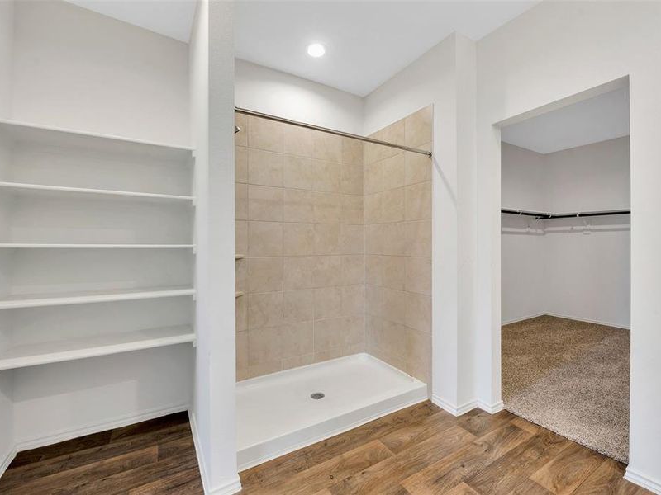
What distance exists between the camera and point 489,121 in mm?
2174

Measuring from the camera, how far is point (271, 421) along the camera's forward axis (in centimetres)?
204

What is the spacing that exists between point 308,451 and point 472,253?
1.67 metres

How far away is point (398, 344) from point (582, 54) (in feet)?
7.48

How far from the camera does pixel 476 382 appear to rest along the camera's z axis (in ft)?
7.43

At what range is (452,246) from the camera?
7.25ft

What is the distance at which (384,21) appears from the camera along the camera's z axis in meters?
2.10

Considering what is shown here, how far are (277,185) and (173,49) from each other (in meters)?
1.15

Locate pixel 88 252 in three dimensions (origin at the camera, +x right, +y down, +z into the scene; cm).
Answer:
(-148, 3, 199)

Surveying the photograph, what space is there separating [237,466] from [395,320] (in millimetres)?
1582

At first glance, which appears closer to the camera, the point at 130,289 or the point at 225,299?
the point at 225,299

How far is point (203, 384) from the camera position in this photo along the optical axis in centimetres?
164

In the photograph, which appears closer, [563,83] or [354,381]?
[563,83]

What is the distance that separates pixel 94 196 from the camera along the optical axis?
193 centimetres

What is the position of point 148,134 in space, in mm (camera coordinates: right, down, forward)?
(-1218, -762, 2169)

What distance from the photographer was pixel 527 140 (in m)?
4.14

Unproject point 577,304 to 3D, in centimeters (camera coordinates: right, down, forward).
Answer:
(357, 83, 446)

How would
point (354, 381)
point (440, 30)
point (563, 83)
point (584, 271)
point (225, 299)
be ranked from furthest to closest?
point (584, 271) → point (354, 381) → point (440, 30) → point (563, 83) → point (225, 299)

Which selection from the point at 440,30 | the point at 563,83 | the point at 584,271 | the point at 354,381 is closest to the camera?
the point at 563,83

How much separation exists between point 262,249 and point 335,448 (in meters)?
1.50

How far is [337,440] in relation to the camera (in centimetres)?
191

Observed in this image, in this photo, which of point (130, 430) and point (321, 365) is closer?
point (130, 430)

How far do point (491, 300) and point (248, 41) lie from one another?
8.34 feet
